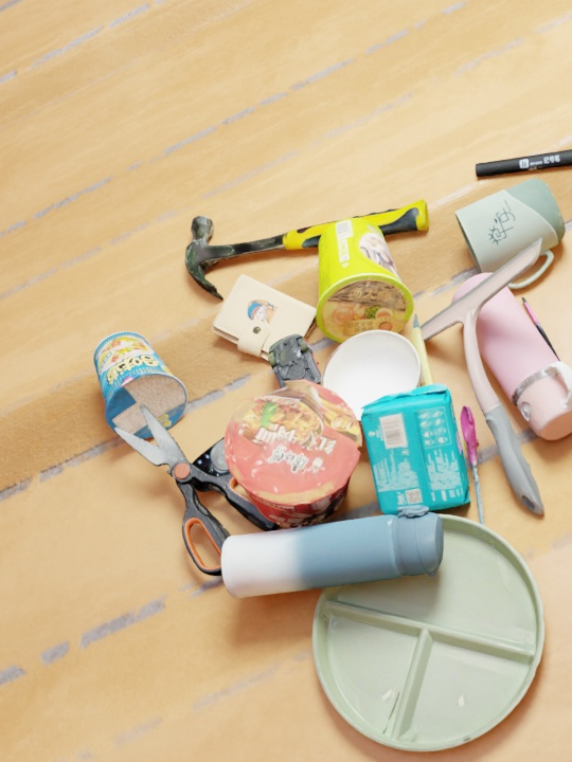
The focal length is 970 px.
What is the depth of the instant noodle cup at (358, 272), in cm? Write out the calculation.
Opposite edges: (345, 220), (344, 341)
Real span parallel to the image plane ≈ 14.2 cm
Apparent span = √((345 − 344)² + (341 − 220)²) = 121 px
Distance = focal length × real span / apparent span = 970 × 14.2 / 121 = 113.8 cm
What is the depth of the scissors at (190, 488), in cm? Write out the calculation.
Opposite edges: (134, 406), (224, 545)
Real span parallel to the image plane ≈ 18.4 cm
Apparent span = √((224 − 134)² + (545 − 406)²) = 166 px
Distance = focal length × real span / apparent span = 970 × 18.4 / 166 = 107.5 cm
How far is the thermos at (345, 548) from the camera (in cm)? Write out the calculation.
Opposite edges: (221, 567), (443, 538)
Real span parallel to the image plane ≈ 22.1 cm
Apparent span = √((443 − 221)² + (567 − 538)²) = 224 px
Distance = focal length × real span / apparent span = 970 × 22.1 / 224 = 95.7 cm
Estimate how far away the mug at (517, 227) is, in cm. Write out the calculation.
Opposite edges: (470, 253), (562, 216)
Real span parallel to the image plane ≈ 11.3 cm
Apparent span = √((562 − 470)² + (253 − 216)²) = 99 px
Distance = focal length × real span / apparent span = 970 × 11.3 / 99 = 110.7 cm
